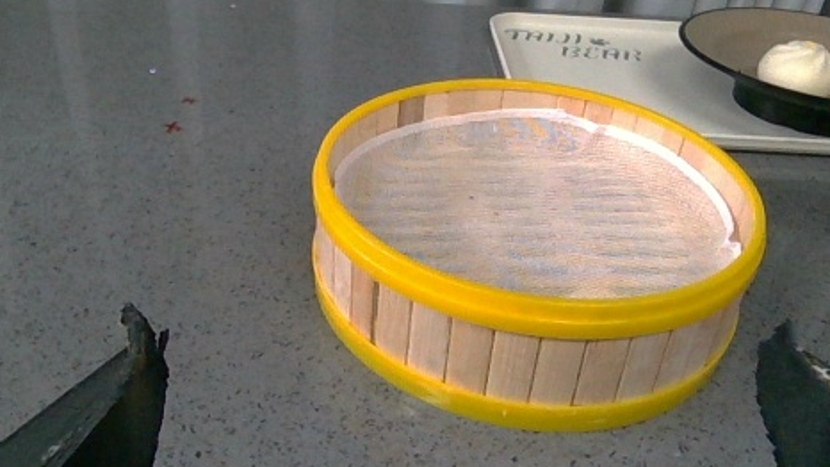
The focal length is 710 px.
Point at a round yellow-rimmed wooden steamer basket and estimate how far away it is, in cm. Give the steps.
Location: (488, 353)
Endpoints: (314, 203), (738, 304)
Span in pixels = sqrt((738 - 314)**2 + (304 - 203)**2) = 436 px
Real span ~ 18.7 cm
Distance = focal length * real span / span in pixels = 710 * 18.7 / 436 = 30.5 cm
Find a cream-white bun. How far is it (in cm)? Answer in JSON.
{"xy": [797, 65], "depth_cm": 54.5}
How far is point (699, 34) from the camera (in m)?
0.609
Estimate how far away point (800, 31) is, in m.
0.633
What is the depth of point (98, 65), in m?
0.610
